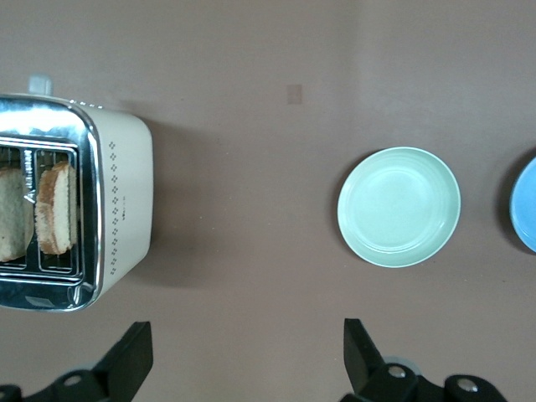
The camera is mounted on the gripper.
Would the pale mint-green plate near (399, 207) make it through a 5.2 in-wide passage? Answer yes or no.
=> No
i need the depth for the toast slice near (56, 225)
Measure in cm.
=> 32.9 cm
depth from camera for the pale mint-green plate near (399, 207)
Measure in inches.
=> 21.2 in
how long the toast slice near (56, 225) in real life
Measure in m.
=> 0.095 m
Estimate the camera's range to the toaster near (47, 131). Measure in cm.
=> 34.1 cm
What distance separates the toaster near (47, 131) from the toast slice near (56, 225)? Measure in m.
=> 0.101 m
